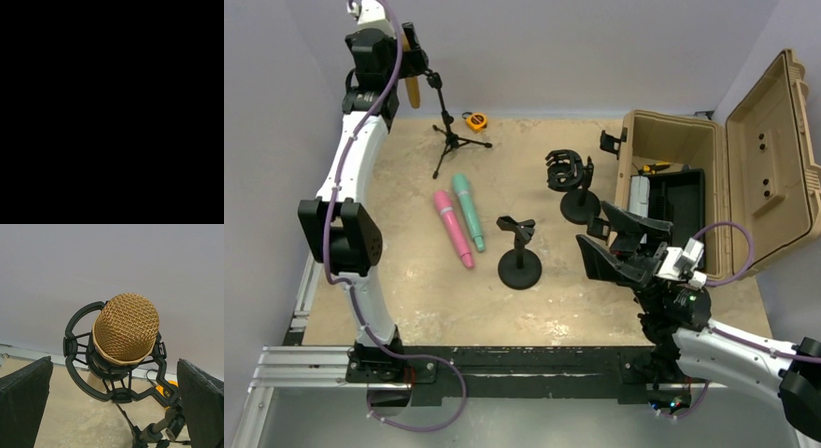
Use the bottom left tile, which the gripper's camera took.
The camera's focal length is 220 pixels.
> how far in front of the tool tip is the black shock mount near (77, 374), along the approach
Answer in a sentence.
To be level with the black shock mount near (77, 374), the gripper must still advance 13 mm.
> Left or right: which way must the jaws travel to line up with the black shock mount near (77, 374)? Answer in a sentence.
Relative to my fingers, the black shock mount near (77, 374) is on my left.
